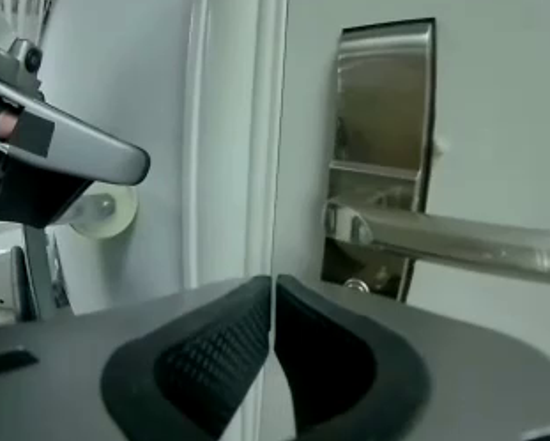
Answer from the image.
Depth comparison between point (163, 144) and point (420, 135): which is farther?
point (163, 144)
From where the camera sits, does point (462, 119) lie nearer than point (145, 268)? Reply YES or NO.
YES.
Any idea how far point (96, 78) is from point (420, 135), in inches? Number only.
30.9
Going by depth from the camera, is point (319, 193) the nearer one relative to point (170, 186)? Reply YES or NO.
YES.
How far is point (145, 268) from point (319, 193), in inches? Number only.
15.7
